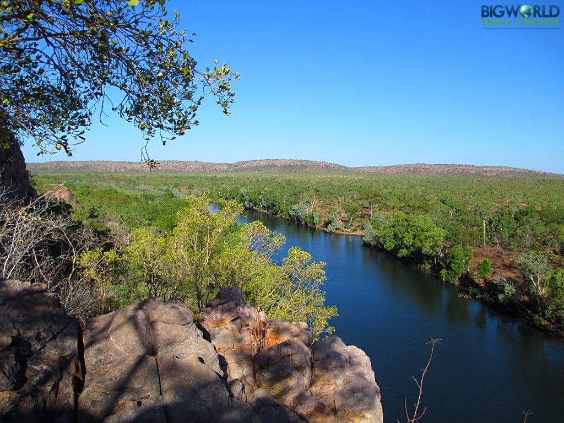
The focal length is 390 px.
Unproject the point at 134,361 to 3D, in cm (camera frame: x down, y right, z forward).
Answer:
(205, -203, 532)

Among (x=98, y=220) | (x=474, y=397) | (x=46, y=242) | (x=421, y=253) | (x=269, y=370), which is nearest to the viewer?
(x=269, y=370)

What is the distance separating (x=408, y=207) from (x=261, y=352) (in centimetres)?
6236

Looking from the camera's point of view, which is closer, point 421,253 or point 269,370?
point 269,370

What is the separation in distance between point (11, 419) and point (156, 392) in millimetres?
1555

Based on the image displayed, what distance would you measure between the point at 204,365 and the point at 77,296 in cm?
504

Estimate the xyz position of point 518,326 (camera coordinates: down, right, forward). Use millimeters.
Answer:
(8301, 17018, 27906)

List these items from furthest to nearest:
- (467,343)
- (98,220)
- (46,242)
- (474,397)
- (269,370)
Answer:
(98,220)
(467,343)
(474,397)
(46,242)
(269,370)

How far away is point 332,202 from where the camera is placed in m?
79.9

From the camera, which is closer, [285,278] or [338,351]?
[338,351]

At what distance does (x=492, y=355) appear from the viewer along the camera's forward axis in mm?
23734

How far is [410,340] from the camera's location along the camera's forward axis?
2491cm

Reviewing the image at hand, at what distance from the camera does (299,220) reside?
67875mm

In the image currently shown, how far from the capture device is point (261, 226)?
1634 centimetres

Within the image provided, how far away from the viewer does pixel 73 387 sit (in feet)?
15.8

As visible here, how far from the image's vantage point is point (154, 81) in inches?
205

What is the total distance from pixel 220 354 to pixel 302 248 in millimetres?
39192

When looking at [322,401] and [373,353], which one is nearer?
[322,401]

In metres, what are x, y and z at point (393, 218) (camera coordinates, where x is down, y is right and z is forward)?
(0.95, 14.25, 49.56)

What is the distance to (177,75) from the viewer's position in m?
5.26

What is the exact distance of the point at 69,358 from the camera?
197 inches

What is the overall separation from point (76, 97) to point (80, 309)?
5302 millimetres

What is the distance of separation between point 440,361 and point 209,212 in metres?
16.9
